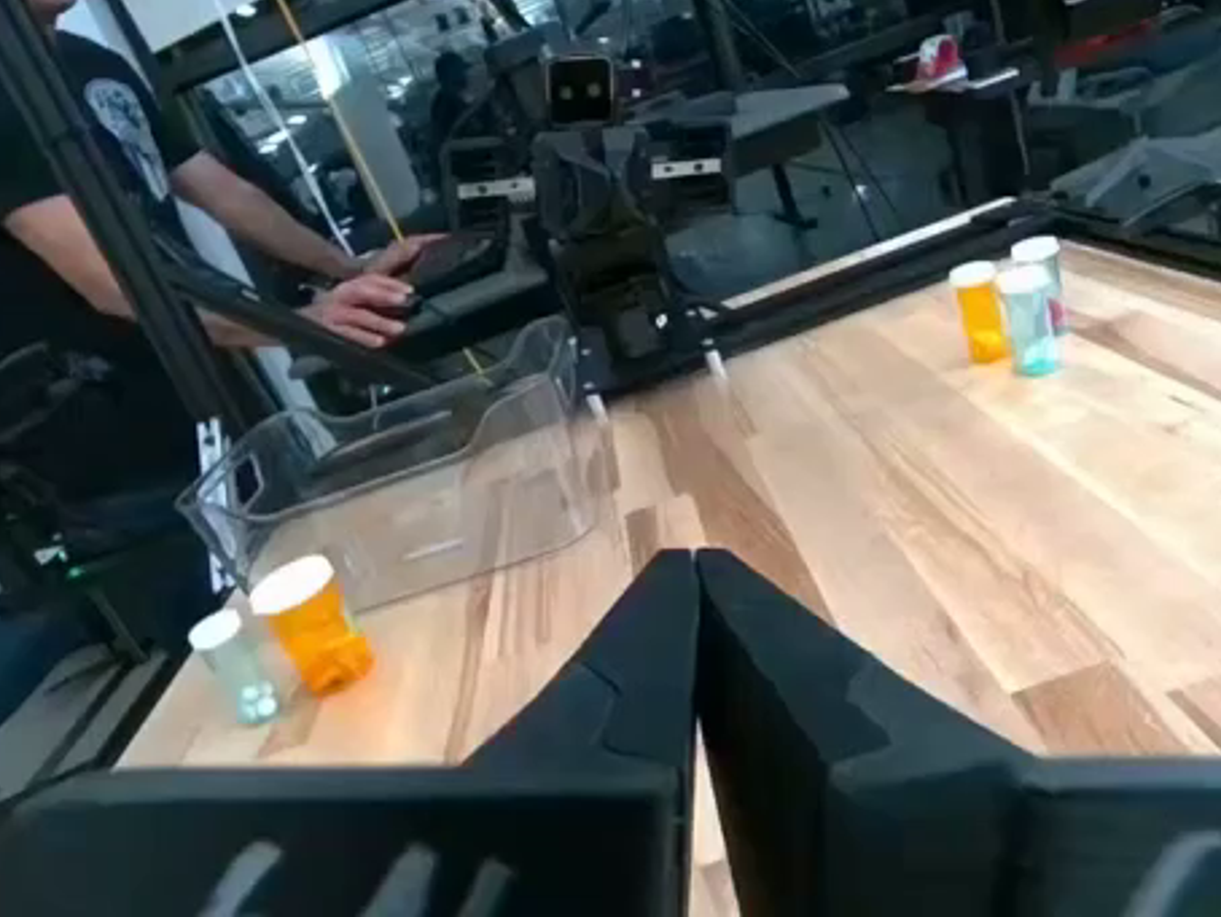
1. Let me know the length of the orange bottle at (299, 595).
Measured along its longest side, the orange bottle at (299, 595) is about 7.3 cm.
2. How wide does the orange bottle at (299, 595) measure?
Measured across, the orange bottle at (299, 595) comes to 3.7 cm.
3. Distance of the orange bottle at (299, 595) from the lens?
Along the camera's viewing axis, the orange bottle at (299, 595) is 45.2 cm out.
